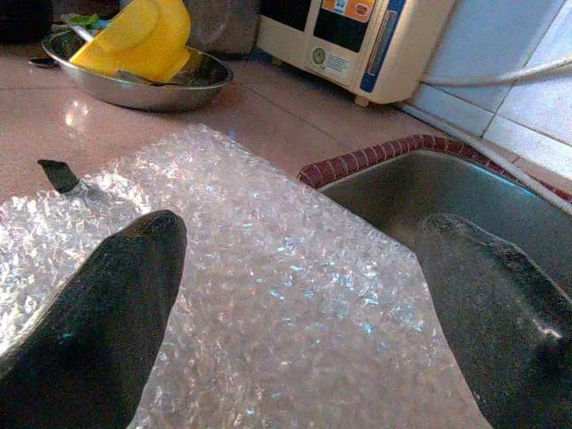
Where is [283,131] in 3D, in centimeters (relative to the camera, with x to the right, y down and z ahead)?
(0.0, -7.5, 35.3)

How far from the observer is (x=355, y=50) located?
433mm

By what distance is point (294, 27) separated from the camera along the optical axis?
47.8 cm

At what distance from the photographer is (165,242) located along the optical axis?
0.283 feet

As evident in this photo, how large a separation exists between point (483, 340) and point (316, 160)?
0.850ft

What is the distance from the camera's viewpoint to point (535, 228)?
42.0 centimetres

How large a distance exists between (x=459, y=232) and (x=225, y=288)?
8.5 cm

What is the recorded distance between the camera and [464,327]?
0.078m

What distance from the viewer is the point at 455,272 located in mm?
82

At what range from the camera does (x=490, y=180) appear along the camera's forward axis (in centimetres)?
44.3

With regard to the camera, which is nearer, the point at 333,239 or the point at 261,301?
the point at 261,301

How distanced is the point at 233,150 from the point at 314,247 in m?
0.081

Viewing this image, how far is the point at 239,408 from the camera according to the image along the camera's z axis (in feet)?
0.344

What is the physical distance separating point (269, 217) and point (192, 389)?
0.262ft

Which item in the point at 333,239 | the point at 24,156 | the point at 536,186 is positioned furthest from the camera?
the point at 536,186

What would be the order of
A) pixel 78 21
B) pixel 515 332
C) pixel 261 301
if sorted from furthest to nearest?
pixel 78 21
pixel 261 301
pixel 515 332

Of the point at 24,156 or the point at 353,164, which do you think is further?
the point at 353,164

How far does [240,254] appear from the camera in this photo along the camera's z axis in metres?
0.149

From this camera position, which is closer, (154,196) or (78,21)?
(154,196)

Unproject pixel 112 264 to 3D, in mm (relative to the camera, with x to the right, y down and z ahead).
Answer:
(-32, 11, 68)

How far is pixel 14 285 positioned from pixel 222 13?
0.430 m

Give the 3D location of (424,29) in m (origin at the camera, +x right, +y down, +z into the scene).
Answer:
(0.162, -0.207, 0.415)

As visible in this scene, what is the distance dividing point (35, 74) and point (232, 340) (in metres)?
0.329
